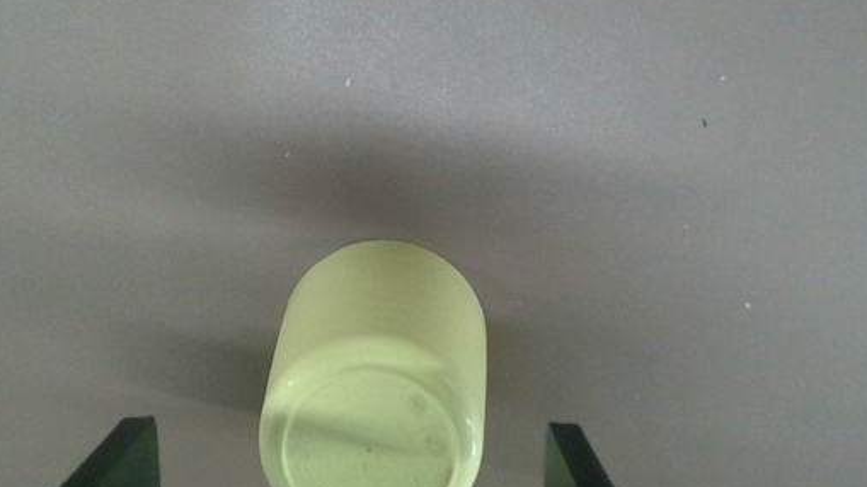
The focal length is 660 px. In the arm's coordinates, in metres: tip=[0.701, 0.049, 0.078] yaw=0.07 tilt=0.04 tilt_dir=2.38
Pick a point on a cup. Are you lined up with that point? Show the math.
Cup: pixel (375, 392)
Spot straight below the gripper: (357, 438)
Error right in the picture ≈ 0.005 m
Error up in the picture ≈ 0.014 m
Picture right, in the arm's axes = (cos(yaw), sin(yaw)) = (cos(0.07), sin(0.07)) = (0.998, 0.070)
Picture up, in the arm's axes = (-sin(yaw), cos(yaw)) = (-0.070, 0.998)
Move = error right × picture right + error up × picture up = 0.005 × (0.998, 0.070) + 0.014 × (-0.070, 0.998) = (0.004, 0.014) m
Goal = tip + move = (0.701, 0.049) + (0.004, 0.014) = (0.705, 0.063) m
Length of the move = √(0.004² + 0.014²) = 0.015 m
Lined up (within 0.02 m)? 0.015 < 0.02, so yes
